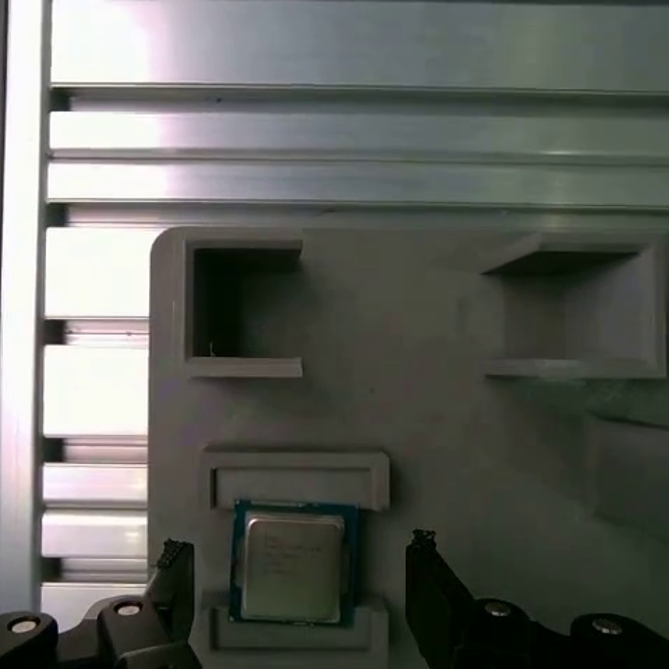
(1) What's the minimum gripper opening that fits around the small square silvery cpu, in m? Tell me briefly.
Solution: Roughly 0.037 m.
